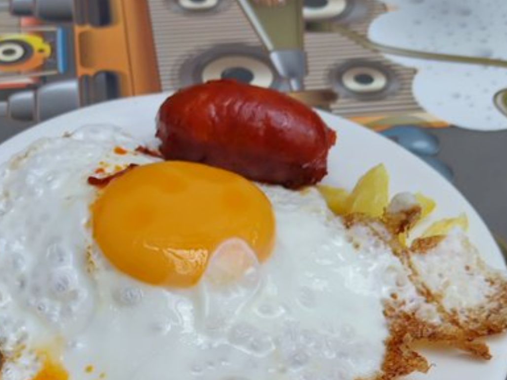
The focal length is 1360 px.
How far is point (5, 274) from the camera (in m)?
0.364
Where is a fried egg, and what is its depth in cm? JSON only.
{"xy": [204, 312], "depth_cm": 34.7}
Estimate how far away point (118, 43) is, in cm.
50.5
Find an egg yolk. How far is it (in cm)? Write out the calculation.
Location: (179, 220)
Endpoints: (93, 229), (272, 211)
Size in pixels = √((272 - 93)² + (229 - 211)²) = 180 px
Actual size ≈ 4.7 cm
Distance = focal length · actual size / size in pixels = 1360 · 4.7 / 180 = 35.5 cm
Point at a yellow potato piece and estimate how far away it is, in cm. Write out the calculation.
Location: (361, 194)
Endpoints: (327, 205), (388, 186)
Size in pixels = √((388 - 327)² + (205 - 186)²) = 64 px
Actual size ≈ 1.8 cm
Distance = focal length · actual size / size in pixels = 1360 · 1.8 / 64 = 38.2 cm
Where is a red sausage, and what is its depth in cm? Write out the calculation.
Location: (246, 132)
Endpoints: (158, 112), (328, 150)
Size in pixels = √((328 - 158)² + (150 - 112)²) = 174 px
Actual size ≈ 5.0 cm
Distance = focal length · actual size / size in pixels = 1360 · 5.0 / 174 = 39.1 cm
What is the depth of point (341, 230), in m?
0.373
